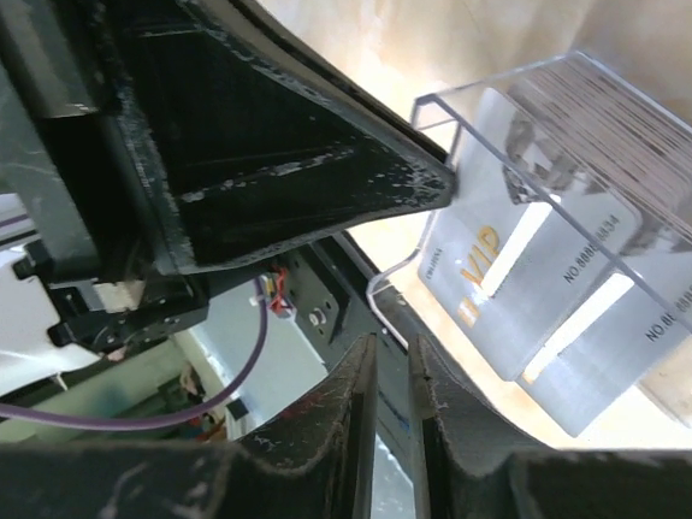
> Give an estimate of the distance between the surface at (x=533, y=102) and the surface at (x=572, y=342). Answer in m. Digits only.
0.066
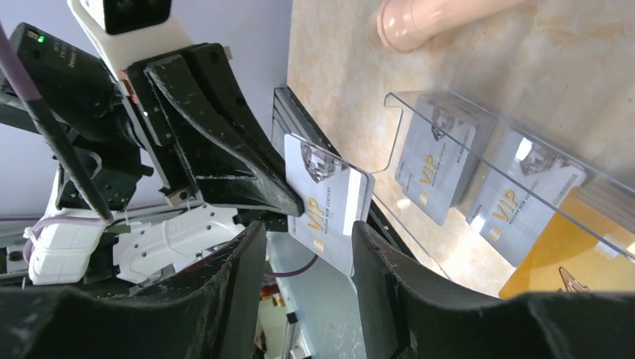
> Give an estimate of the distance between the surface at (x=457, y=56) and the surface at (x=231, y=48). Answer in m. Digits only.
0.486
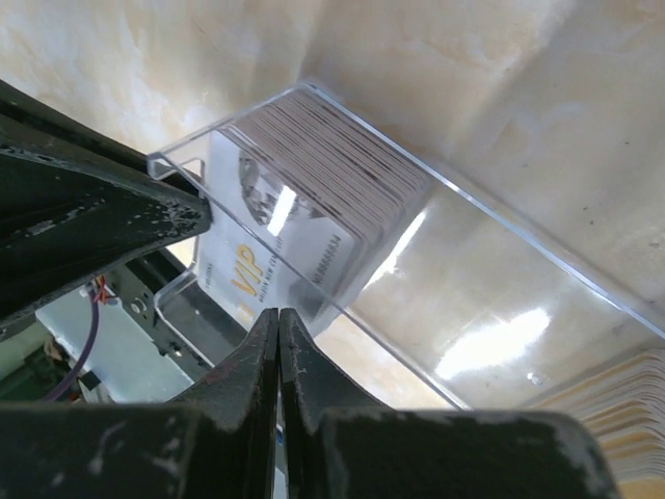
> Give an estimate of the distance between the surface at (x=196, y=150) and the surface at (x=239, y=371). Answer in m. Digits only.
0.076
